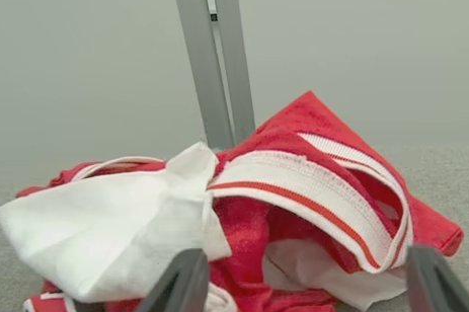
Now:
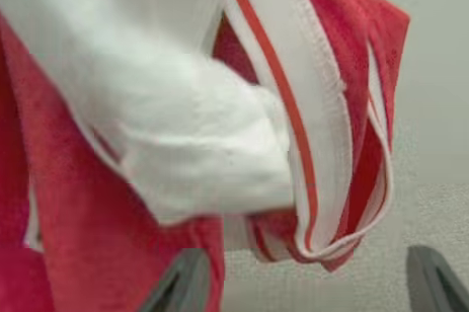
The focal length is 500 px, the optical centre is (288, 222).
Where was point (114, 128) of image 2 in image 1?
moved
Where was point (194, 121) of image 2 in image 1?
moved
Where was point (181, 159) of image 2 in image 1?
moved
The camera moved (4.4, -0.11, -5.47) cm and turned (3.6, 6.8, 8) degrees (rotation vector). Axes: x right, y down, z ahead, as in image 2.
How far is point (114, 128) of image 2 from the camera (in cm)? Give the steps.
Match in image 1: it moved, so can't triangulate
Depth ≈ 10.6 cm
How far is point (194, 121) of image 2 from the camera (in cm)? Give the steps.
Match in image 1: it moved, so can't triangulate
Depth ≈ 10.7 cm
